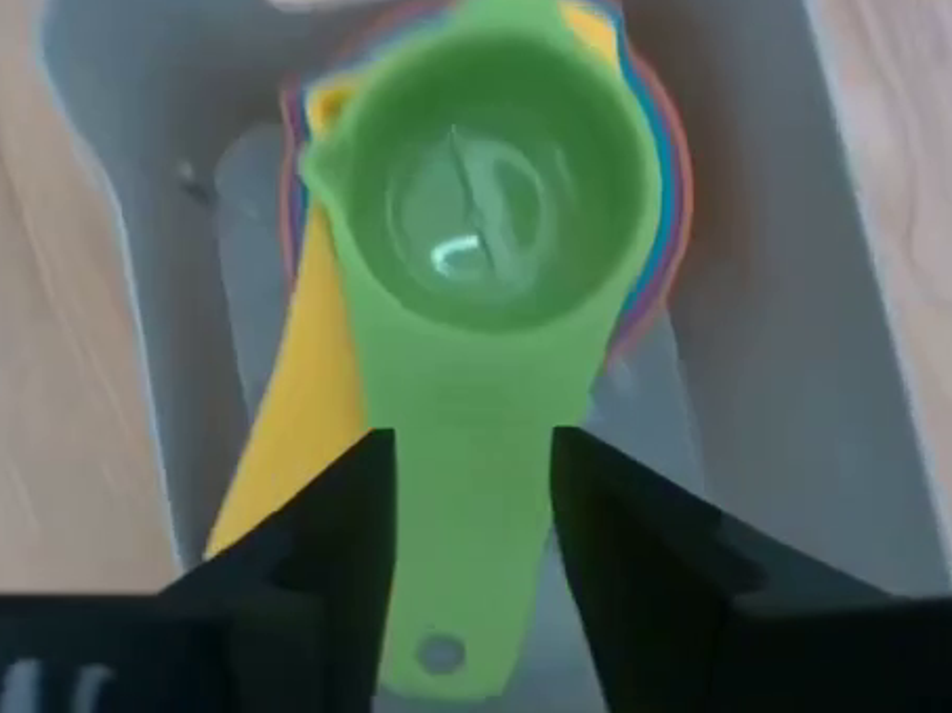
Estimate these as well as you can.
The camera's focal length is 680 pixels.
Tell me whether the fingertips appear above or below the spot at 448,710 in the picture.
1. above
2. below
1
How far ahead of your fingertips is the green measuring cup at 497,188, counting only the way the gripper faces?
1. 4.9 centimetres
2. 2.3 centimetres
2
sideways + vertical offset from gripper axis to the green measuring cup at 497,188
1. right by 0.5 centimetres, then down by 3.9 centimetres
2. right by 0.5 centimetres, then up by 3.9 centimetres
2
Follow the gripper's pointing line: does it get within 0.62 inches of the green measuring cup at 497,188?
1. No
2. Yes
1
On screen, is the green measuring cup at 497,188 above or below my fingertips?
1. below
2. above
2
